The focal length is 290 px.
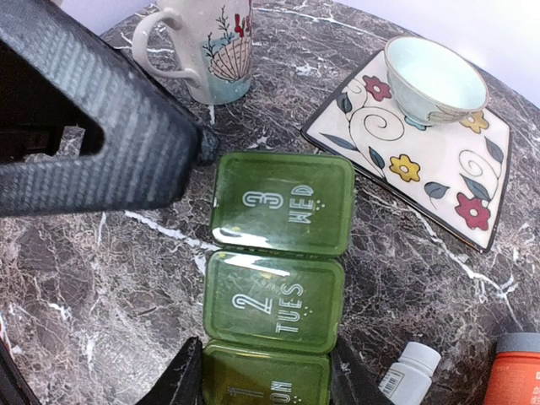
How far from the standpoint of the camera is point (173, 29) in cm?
21.7

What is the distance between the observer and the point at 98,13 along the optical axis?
0.42m

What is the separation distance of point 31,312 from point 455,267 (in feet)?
1.28

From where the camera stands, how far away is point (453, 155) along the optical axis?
25.6 cm

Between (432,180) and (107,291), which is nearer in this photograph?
(107,291)

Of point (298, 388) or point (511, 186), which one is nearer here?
point (298, 388)

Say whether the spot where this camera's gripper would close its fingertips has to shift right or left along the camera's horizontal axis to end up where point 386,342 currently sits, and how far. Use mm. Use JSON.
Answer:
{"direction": "right", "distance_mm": 94}

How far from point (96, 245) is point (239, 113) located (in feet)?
0.64

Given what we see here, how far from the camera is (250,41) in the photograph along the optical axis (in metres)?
0.26

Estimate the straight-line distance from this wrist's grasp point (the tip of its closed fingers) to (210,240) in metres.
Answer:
0.15

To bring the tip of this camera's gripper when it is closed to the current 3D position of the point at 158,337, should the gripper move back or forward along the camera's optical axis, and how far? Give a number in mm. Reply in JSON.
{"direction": "forward", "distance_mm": 102}

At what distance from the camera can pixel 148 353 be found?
0.619ft

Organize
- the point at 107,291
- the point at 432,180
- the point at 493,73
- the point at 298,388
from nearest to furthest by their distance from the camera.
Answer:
the point at 298,388
the point at 107,291
the point at 432,180
the point at 493,73

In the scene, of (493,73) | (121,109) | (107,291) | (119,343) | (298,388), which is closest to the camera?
(121,109)

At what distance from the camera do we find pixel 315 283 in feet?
0.25

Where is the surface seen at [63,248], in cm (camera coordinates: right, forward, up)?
(-18.9, 22.9, -4.3)

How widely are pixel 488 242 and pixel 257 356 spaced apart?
240 millimetres

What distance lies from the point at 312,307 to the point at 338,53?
375 millimetres

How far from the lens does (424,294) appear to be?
0.667 ft

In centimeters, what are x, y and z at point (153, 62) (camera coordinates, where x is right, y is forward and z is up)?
(-15.3, 35.7, 19.8)

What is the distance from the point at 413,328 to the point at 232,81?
0.928 feet

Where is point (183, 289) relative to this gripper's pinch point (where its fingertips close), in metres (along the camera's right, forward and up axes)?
(-0.061, 0.119, -0.015)

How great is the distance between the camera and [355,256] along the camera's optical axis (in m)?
0.22

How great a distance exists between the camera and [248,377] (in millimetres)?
75

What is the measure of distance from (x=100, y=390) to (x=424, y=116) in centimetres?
37.2

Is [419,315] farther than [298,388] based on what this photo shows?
Yes

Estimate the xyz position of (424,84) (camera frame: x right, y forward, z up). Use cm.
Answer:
(18.1, 26.9, 13.2)
